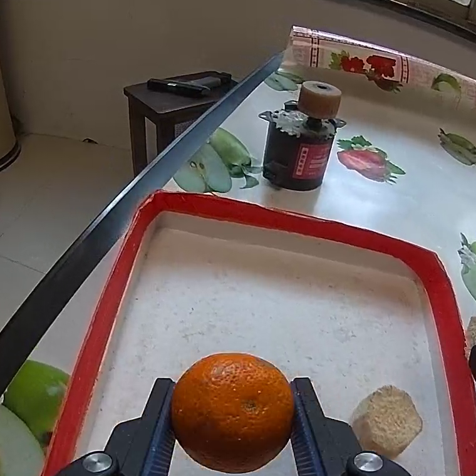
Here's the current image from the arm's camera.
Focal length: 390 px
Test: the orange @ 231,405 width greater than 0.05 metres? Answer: no
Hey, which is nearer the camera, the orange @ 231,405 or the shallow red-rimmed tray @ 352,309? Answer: the orange
